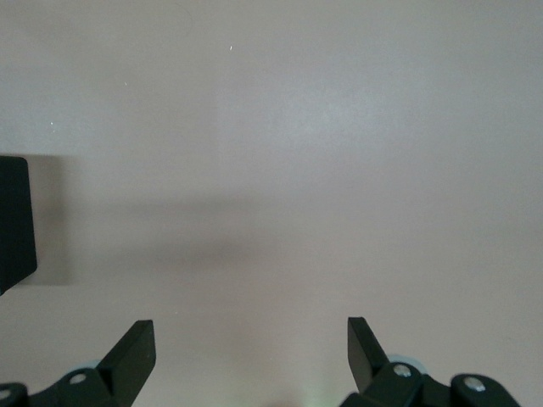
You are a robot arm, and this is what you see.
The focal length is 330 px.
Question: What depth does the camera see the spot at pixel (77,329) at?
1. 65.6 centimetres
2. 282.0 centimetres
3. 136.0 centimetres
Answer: 1. 65.6 centimetres

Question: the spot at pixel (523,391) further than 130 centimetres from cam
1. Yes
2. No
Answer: 2. No

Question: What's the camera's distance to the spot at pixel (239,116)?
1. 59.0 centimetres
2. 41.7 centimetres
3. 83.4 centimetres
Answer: 1. 59.0 centimetres

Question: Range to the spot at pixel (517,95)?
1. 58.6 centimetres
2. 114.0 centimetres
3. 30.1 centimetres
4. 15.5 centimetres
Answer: 1. 58.6 centimetres

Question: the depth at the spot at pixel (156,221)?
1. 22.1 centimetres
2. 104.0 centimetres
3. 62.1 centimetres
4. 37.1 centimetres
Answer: 3. 62.1 centimetres

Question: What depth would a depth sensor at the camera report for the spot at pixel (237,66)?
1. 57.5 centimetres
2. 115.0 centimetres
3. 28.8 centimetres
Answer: 1. 57.5 centimetres

